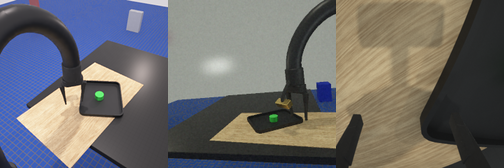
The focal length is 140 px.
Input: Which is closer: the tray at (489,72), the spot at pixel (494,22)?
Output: the spot at pixel (494,22)
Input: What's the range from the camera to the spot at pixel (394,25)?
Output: approximately 9.9 cm
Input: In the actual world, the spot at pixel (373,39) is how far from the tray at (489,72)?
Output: approximately 11.4 cm
